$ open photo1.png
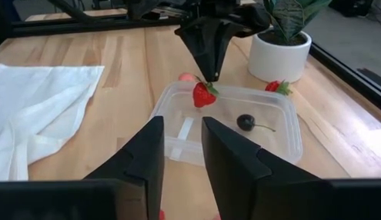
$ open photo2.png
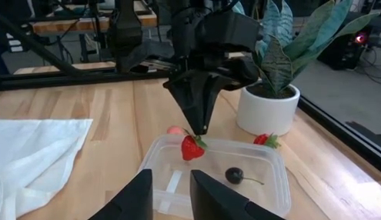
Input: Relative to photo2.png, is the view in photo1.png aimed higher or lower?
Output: Lower
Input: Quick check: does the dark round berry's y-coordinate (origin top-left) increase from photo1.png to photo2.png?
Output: Yes
